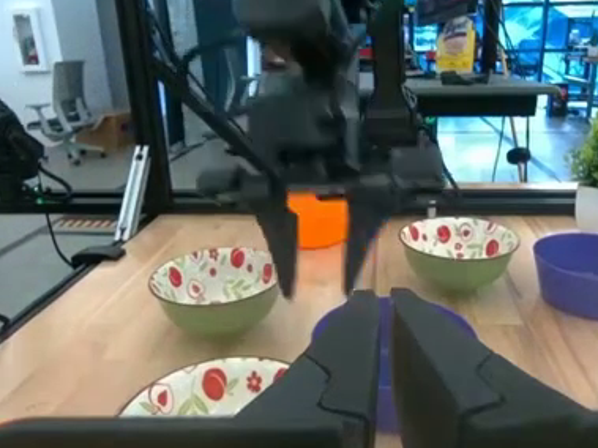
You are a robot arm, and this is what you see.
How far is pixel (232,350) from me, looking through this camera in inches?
17.1
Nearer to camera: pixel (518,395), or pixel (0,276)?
pixel (518,395)
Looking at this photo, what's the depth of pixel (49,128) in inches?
160.2
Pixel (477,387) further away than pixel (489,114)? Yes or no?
No.
